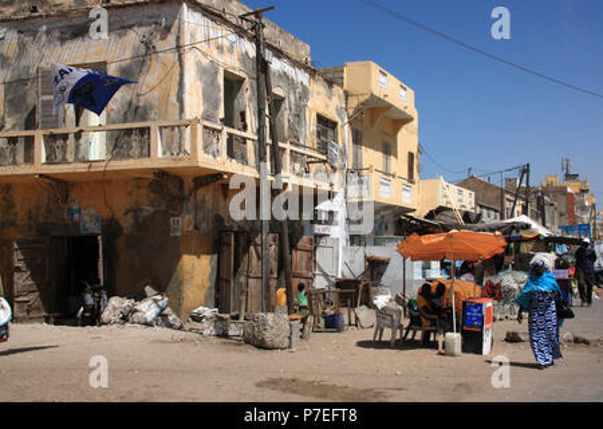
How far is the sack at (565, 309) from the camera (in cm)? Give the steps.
Endpoints: (561, 300), (561, 319)
Actual size: about 28.7 cm
Size in pixels = 319 - 300 = 19 px
Focal length: about 610 px
Distance from the camera = focal length * actual size / size in pixels = 610 * 28.7 / 19 = 921.4 cm
